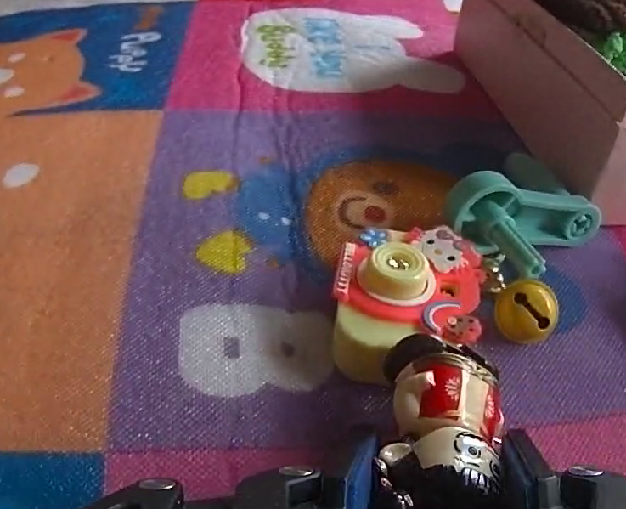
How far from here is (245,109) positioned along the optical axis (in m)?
0.315

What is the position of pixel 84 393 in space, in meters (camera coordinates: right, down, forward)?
(-0.068, 0.039, 0.175)

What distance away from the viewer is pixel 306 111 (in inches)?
12.43

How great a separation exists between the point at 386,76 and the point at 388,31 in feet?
0.261

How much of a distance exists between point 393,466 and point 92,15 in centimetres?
40.8

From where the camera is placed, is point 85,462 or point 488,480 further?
point 85,462

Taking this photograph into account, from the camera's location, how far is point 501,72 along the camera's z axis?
1.079ft

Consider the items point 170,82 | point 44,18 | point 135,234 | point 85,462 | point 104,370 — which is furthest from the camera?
point 44,18

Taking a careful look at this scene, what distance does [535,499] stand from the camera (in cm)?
10.0

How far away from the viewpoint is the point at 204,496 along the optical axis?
0.153 meters

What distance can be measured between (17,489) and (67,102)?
22.2 centimetres

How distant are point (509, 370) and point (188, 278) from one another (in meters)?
0.110

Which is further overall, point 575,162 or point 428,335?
point 575,162

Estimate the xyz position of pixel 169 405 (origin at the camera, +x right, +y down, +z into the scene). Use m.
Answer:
(-0.042, 0.042, 0.175)

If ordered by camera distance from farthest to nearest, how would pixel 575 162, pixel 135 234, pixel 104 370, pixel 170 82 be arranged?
pixel 170 82
pixel 575 162
pixel 135 234
pixel 104 370

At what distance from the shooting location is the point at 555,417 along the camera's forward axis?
0.178m

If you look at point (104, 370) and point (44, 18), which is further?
point (44, 18)

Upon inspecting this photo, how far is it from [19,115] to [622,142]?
28.7 cm

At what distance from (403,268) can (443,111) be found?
0.164 metres

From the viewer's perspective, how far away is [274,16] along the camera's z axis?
43.1 cm

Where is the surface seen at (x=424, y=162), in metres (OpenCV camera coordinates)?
(0.050, -0.042, 0.285)

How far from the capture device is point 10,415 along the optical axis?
0.545ft

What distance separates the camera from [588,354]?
19.8cm
